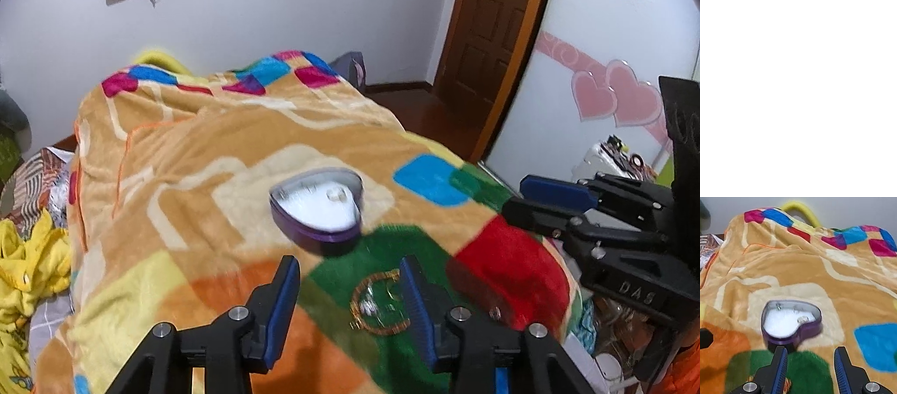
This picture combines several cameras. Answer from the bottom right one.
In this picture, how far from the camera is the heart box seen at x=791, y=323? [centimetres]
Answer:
28.7 centimetres
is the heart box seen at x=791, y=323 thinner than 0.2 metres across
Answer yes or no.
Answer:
Yes
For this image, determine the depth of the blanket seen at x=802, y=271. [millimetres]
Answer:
413 millimetres
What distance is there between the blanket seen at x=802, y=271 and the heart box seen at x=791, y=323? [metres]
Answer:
0.165 metres
